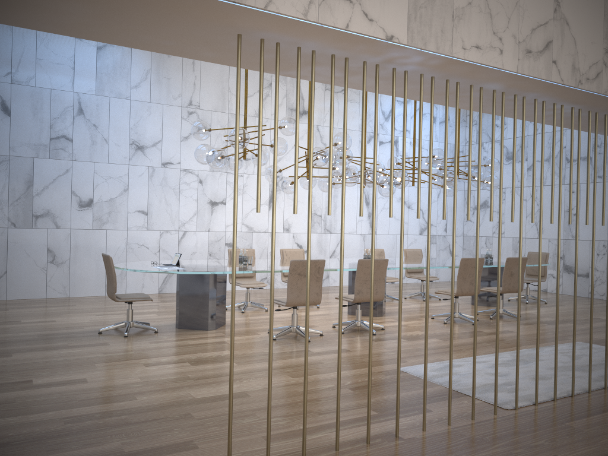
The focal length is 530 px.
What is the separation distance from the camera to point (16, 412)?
381 cm

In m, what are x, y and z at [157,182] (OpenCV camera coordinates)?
(-2.89, -0.89, 10.37)

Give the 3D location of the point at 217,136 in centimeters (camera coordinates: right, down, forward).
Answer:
(-180, -191, 1099)

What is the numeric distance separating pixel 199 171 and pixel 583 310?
7.80 m

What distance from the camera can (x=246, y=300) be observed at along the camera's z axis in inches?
343

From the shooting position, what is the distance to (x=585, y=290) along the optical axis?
1150cm

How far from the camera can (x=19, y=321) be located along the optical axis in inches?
284

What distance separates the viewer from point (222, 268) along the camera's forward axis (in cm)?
671

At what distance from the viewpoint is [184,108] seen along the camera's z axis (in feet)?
34.9

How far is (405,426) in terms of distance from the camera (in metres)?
3.72

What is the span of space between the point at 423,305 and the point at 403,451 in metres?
6.58

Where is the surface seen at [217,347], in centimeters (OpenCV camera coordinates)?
(-98, 136, 597)

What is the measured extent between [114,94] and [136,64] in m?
0.75

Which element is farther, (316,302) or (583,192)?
(583,192)

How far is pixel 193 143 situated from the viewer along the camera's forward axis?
1073 centimetres

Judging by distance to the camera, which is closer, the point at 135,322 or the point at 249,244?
the point at 135,322

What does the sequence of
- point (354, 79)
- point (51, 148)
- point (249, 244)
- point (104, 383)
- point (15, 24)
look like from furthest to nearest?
1. point (249, 244)
2. point (51, 148)
3. point (104, 383)
4. point (354, 79)
5. point (15, 24)

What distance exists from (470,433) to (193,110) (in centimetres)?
875

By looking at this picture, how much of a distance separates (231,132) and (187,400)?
368 centimetres

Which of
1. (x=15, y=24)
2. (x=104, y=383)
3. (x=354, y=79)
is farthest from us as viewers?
(x=104, y=383)

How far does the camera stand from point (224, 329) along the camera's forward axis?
23.1 feet

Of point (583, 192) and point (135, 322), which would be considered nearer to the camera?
point (135, 322)

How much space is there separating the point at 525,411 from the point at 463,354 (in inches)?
72.0
